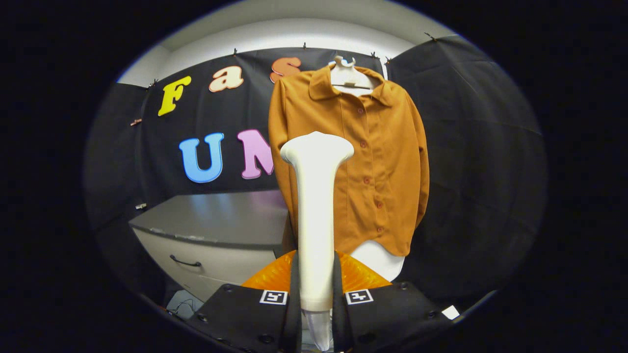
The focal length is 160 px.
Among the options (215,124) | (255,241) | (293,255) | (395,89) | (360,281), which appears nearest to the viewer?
(360,281)

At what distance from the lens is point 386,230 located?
410mm

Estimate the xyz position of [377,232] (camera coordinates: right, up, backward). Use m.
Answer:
(0.167, -0.155, -0.404)

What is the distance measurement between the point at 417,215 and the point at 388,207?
0.203 m

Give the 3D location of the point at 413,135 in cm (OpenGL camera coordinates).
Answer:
(27.4, 15.6, -38.1)

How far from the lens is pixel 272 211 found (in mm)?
368

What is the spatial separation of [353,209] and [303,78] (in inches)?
16.45

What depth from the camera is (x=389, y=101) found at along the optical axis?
1.166ft

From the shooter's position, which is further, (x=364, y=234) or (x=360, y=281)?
(x=364, y=234)

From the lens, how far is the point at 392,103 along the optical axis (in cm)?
36.0

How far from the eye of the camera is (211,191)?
0.822 metres

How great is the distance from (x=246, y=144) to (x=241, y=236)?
0.726 m

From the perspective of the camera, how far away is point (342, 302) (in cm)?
6.2

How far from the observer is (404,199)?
1.329 feet

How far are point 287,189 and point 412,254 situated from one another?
3.183 feet

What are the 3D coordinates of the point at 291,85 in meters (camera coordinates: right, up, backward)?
(-0.066, 0.292, -0.342)

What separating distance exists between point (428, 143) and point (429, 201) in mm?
371

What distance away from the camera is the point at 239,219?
0.326 metres

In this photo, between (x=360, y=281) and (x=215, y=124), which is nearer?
(x=360, y=281)

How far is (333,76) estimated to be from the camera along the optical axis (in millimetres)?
348

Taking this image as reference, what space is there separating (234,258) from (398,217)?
1.395 feet

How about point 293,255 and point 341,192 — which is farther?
point 341,192

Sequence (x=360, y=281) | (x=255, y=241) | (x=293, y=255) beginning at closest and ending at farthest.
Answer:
(x=360, y=281) → (x=293, y=255) → (x=255, y=241)
